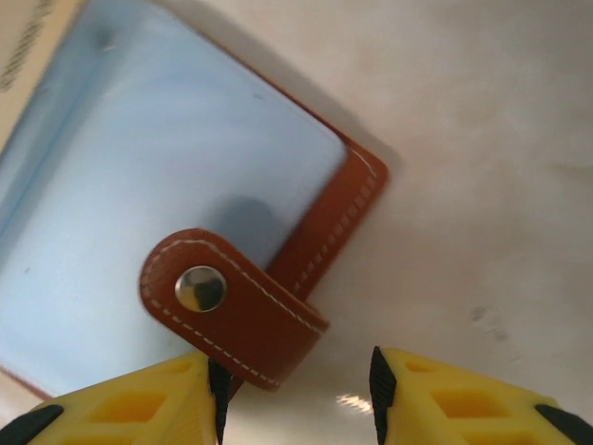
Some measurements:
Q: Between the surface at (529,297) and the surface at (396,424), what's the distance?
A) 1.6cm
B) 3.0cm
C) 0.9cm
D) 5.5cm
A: D)
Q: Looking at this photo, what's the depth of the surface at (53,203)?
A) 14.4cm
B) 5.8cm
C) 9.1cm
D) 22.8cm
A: C)
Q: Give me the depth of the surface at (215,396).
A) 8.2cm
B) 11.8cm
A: A)
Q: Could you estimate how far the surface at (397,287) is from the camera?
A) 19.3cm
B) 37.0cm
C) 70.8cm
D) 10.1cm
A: D)
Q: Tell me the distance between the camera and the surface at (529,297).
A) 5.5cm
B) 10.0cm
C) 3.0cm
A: B)
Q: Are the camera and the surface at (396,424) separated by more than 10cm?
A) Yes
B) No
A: B)
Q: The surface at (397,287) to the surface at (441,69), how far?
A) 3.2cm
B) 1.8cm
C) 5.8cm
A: C)
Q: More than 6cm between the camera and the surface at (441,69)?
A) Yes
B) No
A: A)
